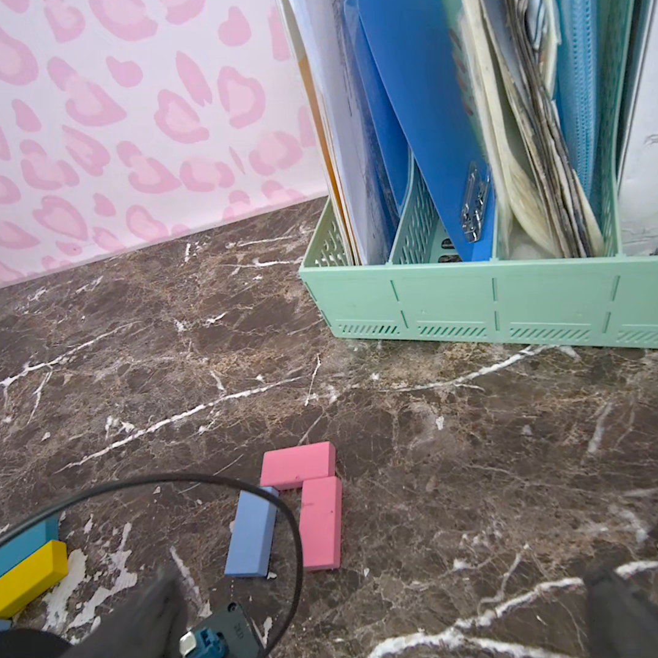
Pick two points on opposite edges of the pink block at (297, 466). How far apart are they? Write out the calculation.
Real span: about 6.6 cm
Edge pixels: (261, 473), (335, 460)
Span in the image = sqrt((335 - 261)^2 + (473 - 460)^2) = 75 px
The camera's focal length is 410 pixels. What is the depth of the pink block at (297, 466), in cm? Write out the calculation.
Depth = focal length * real span / span in the image = 410 * 6.6 / 75 = 36.1 cm
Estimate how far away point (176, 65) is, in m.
0.48
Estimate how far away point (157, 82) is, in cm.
49.4
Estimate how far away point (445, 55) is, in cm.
38.8
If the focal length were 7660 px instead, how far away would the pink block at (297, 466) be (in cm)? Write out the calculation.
Depth = focal length * real span / span in the image = 7660 * 6.6 / 75 = 674.1 cm
